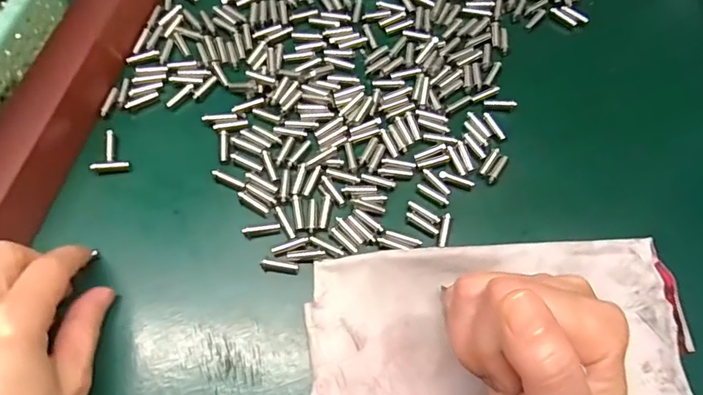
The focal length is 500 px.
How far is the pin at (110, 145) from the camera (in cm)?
30.1
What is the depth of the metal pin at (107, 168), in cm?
29.7
